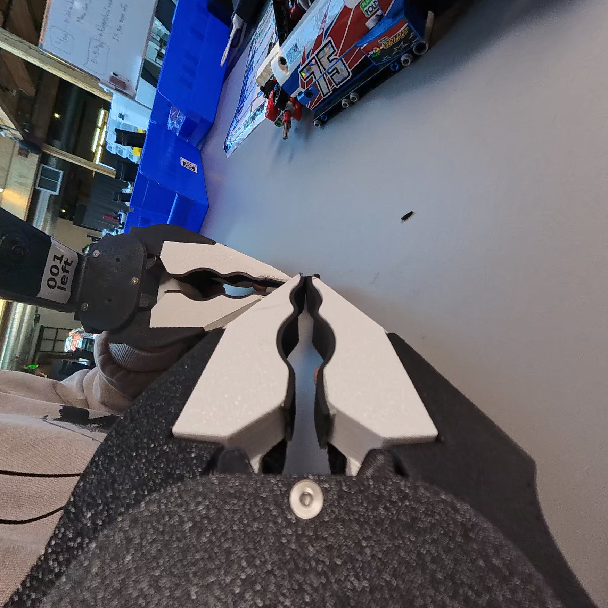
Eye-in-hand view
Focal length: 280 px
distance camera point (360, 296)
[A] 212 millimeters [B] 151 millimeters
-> [B]
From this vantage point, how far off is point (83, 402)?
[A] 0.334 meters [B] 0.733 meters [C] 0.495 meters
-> [A]
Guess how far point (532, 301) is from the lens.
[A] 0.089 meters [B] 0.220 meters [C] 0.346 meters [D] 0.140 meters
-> [A]
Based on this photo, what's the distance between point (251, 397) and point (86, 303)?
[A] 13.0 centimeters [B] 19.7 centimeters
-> [B]
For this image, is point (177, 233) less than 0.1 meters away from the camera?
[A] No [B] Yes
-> [A]
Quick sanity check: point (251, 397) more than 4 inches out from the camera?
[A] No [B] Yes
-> [A]
